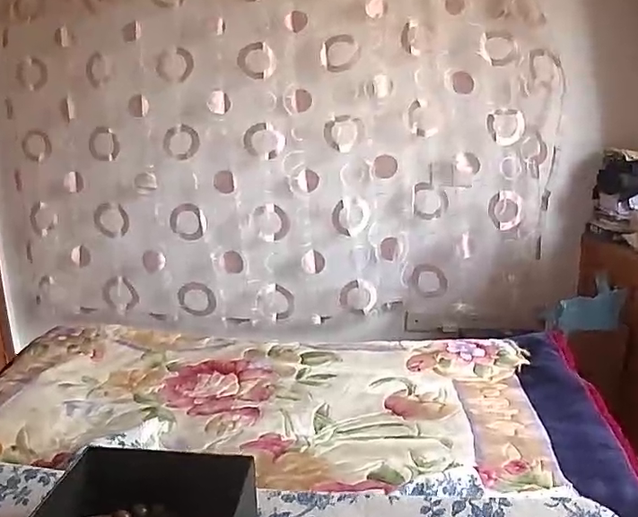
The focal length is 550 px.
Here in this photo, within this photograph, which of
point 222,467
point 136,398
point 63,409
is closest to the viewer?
point 222,467

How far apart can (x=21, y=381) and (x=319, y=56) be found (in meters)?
1.573

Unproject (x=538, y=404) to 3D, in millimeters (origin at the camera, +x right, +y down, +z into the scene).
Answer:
(507, 303, 1155)

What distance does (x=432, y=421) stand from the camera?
1.082 m

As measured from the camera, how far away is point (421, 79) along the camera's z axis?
205.4 centimetres

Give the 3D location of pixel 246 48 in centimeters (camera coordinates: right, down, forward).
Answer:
(-25.1, -83.4, 205.5)

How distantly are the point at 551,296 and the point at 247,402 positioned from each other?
1.531 meters

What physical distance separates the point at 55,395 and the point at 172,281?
44.58 inches

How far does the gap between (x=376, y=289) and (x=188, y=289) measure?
765mm

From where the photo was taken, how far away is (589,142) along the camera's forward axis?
2073 millimetres

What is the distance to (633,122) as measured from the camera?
2042 millimetres

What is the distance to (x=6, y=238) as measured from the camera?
2200mm

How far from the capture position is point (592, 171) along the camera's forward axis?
6.865 feet

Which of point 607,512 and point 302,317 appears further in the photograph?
point 302,317

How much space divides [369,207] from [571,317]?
0.869 meters

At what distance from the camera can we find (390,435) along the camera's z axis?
40.80 inches

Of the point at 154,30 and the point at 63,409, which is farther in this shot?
the point at 154,30

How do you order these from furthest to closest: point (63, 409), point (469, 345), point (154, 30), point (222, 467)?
point (154, 30)
point (469, 345)
point (63, 409)
point (222, 467)

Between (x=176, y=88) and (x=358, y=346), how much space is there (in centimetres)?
127.6

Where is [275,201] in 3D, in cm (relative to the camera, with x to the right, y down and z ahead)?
(-16.4, -22.7, 216.7)

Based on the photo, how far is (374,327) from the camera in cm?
225.3

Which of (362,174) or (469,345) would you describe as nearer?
(469,345)

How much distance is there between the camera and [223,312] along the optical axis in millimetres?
2253
